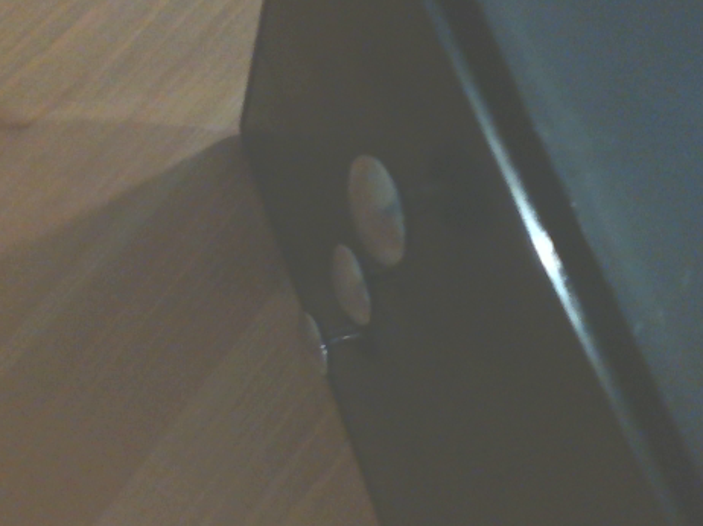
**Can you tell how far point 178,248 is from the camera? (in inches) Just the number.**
11.3

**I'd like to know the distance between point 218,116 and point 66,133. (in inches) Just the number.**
1.9

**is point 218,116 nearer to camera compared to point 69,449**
nope

